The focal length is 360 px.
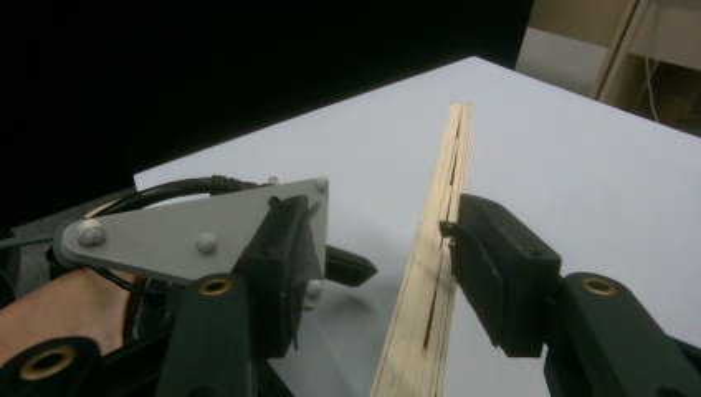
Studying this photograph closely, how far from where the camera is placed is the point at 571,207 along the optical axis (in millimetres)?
300

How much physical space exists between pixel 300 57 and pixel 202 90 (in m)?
0.294

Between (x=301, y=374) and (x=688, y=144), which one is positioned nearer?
(x=301, y=374)

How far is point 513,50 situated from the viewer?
1.366 metres

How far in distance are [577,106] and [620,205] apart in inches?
6.99

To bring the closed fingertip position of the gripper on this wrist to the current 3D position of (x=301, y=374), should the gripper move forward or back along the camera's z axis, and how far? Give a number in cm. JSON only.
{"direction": "forward", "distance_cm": 10.1}

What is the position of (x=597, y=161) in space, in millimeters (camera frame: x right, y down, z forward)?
(240, -36, 346)

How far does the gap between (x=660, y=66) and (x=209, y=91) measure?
1.739 m

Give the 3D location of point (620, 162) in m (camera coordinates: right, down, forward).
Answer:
(0.259, -0.034, 0.341)

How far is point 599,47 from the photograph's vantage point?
149.9cm

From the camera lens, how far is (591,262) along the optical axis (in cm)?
25.8

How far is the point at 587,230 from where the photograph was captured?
0.281 meters

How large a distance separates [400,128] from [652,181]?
0.794 feet

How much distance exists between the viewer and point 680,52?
4.066 feet

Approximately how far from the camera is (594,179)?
32.6 centimetres

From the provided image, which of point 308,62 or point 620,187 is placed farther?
point 308,62

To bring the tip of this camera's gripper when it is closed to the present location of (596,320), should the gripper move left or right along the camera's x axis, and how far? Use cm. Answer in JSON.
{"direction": "right", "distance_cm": 3.1}

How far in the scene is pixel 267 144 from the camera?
0.406 metres

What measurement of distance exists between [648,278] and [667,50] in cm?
149.1

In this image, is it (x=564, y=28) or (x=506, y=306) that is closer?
(x=506, y=306)

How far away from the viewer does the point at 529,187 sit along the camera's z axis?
1.058 feet

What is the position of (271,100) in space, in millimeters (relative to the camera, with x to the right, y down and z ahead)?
(-229, -289, 1053)

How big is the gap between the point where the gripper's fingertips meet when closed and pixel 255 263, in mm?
51

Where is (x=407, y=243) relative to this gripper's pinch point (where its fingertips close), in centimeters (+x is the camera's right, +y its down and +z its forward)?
(3.7, 2.9, 17.2)

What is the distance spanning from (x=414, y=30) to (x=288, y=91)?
0.482 metres

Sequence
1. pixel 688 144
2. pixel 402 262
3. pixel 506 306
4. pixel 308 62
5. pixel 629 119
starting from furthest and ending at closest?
pixel 308 62 > pixel 629 119 > pixel 688 144 > pixel 402 262 > pixel 506 306

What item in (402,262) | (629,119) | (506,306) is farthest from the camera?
(629,119)
